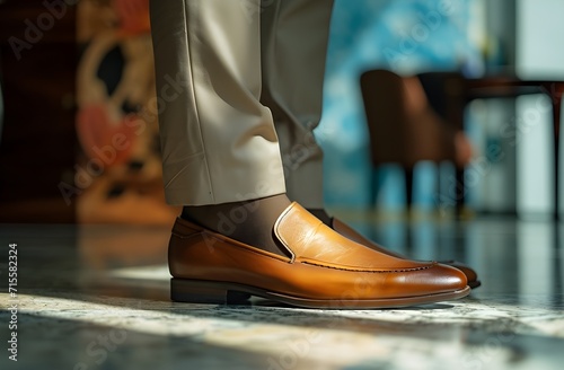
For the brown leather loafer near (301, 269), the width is 0.09 m.
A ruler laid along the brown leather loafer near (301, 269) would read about 0.31 m.
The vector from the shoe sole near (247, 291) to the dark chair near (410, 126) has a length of 3.22 m.
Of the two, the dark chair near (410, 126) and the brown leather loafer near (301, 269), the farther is the dark chair.
